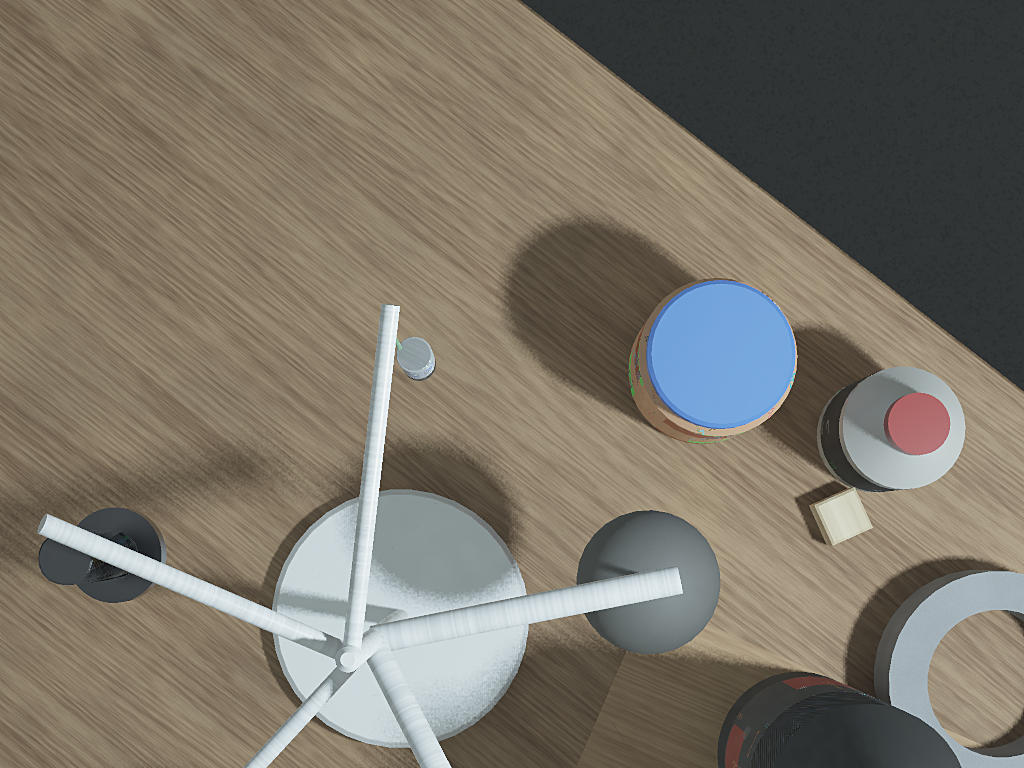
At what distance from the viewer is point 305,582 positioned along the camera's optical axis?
3.946 ft

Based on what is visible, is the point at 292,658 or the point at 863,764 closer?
the point at 863,764

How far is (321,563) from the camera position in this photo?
3.948 feet

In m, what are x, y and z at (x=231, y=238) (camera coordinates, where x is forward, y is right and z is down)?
(1.229, -0.153, -0.079)

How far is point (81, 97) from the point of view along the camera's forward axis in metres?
1.234

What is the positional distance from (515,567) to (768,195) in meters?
0.245

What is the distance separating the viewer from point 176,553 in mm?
1217

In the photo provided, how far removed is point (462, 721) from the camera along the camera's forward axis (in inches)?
47.16

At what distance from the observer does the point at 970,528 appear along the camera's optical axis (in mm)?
1219

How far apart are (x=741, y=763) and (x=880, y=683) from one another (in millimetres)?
134

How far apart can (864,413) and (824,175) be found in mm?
822

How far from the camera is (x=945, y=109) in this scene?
1915mm

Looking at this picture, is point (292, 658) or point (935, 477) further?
point (292, 658)

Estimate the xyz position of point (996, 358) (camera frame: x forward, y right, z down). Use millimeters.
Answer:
(1901, 408, -21)

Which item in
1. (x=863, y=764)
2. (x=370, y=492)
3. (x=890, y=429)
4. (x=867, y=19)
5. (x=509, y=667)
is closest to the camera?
(x=370, y=492)

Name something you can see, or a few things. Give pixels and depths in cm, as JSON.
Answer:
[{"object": "bottle", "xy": [891, 431], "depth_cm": 108.6}, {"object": "ball", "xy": [648, 551], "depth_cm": 101.8}]

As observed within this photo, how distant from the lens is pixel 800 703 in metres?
1.051

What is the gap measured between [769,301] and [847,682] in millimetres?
236
